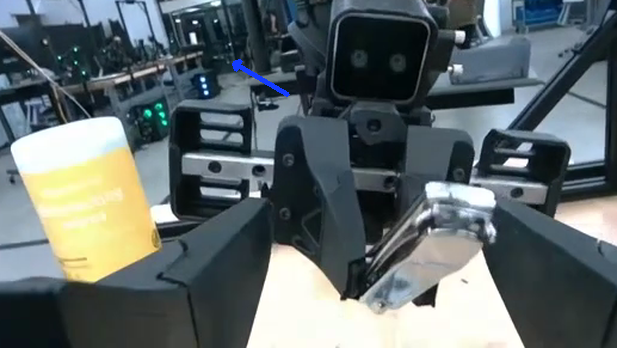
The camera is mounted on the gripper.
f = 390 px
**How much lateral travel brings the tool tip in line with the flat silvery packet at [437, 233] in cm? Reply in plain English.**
The left/right gap between the gripper fingers and the flat silvery packet at [437, 233] measures 1.1 cm to the right.

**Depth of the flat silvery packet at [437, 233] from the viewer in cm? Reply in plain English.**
The image puts the flat silvery packet at [437, 233] at a depth of 8.0 cm.

